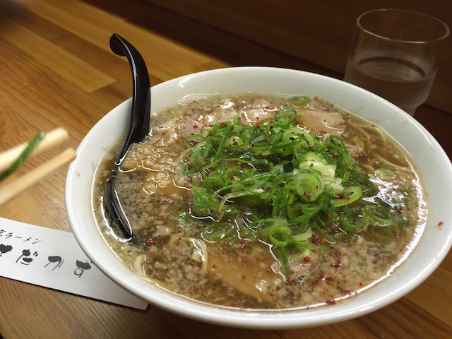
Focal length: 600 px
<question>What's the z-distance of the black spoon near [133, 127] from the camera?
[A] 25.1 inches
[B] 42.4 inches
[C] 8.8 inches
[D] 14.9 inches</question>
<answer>D</answer>
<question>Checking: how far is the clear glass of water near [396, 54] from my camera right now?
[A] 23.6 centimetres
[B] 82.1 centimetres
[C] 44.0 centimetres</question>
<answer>C</answer>
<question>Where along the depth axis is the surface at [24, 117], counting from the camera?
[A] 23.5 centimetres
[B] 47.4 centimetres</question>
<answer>B</answer>
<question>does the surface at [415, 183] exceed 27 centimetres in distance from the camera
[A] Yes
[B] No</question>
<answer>A</answer>
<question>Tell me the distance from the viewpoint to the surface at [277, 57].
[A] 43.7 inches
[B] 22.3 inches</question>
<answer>B</answer>
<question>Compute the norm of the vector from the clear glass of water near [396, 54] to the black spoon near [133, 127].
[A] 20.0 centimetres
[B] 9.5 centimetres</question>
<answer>A</answer>
